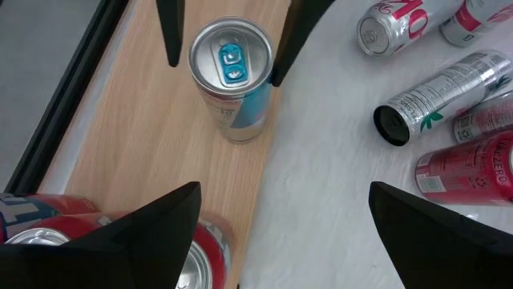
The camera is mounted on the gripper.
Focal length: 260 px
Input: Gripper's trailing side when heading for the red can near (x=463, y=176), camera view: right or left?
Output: left
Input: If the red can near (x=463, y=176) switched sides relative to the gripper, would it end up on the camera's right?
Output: no
